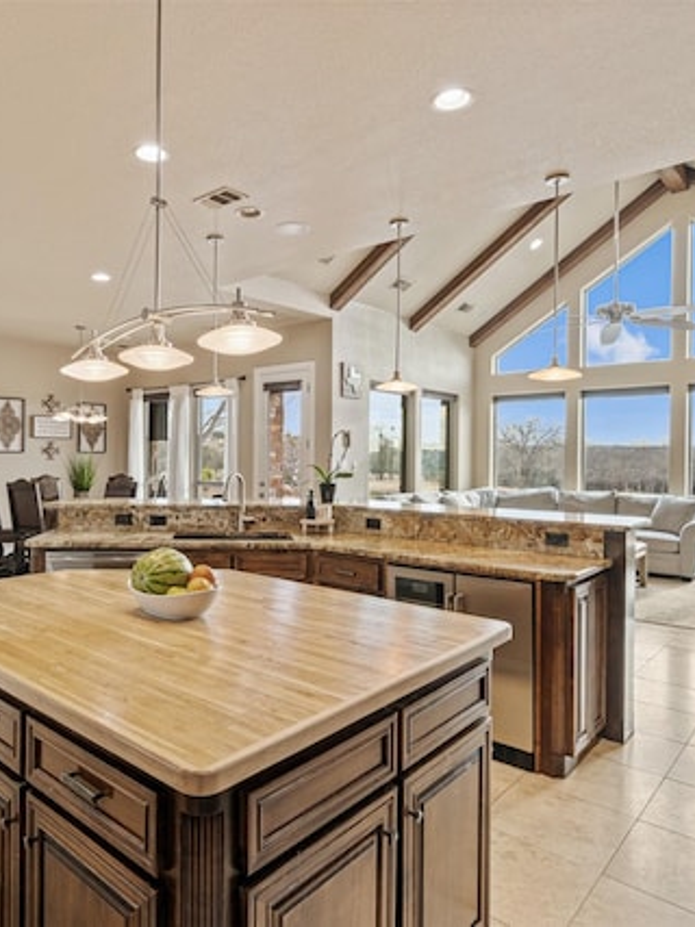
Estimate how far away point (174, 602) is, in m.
1.750
